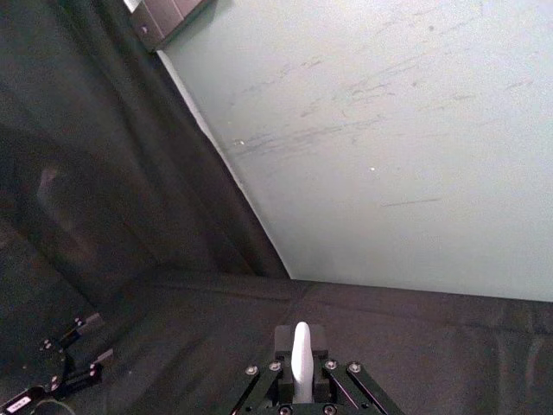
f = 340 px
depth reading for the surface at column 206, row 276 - 72.1 centimeters
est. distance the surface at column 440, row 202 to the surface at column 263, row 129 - 42.6 centimeters
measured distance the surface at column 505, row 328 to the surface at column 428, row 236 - 42.7 centimeters
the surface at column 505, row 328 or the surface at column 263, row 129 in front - The surface at column 505, row 328
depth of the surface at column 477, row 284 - 72.9 centimeters
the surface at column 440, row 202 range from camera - 67.0 centimeters
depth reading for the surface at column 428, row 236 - 72.9 centimeters
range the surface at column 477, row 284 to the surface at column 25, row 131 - 106.0 centimeters
